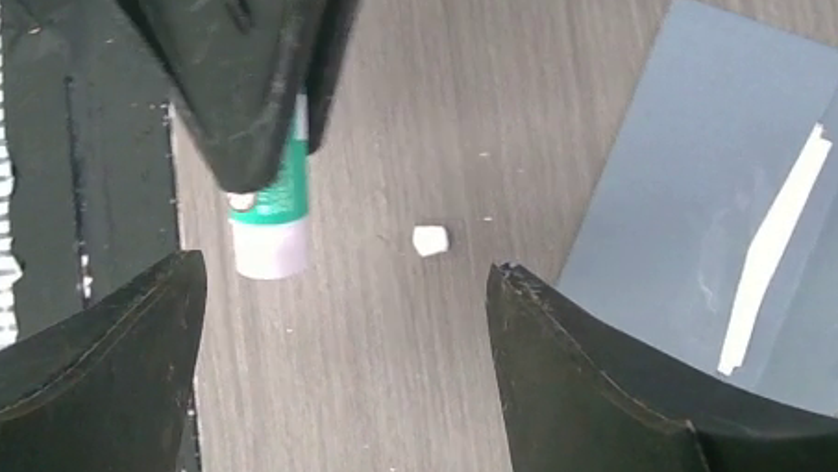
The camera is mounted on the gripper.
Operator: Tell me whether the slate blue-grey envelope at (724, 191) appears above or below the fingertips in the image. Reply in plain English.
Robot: In the image, the slate blue-grey envelope at (724, 191) is above the fingertips.
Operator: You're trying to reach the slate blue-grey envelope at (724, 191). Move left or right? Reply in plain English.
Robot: For the slate blue-grey envelope at (724, 191), it's right.
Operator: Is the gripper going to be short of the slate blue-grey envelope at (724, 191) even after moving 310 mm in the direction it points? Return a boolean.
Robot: false
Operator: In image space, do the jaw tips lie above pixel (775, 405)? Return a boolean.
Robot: True.
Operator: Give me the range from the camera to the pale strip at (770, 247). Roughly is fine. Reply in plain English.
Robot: 365 mm or so.
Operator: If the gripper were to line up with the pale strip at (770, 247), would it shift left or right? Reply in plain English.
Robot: That's right.
